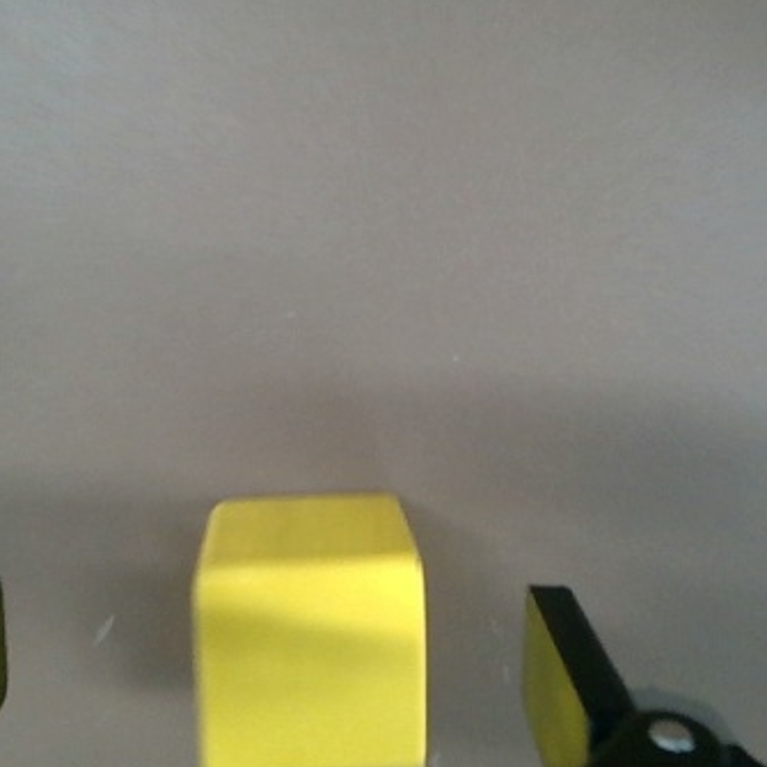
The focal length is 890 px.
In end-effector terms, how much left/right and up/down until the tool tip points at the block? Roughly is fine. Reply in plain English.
1 centimetre right and 2 centimetres down, then it's aligned.
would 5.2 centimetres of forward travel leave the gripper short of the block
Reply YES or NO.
NO.
